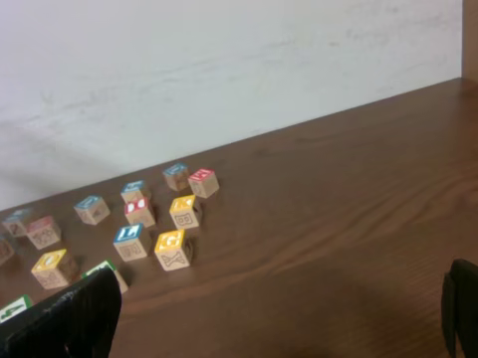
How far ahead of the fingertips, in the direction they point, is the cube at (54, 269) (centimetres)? ~20.7 centimetres
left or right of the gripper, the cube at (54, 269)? left
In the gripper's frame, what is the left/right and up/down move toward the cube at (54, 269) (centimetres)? left: 24.7 centimetres, down: 16.9 centimetres
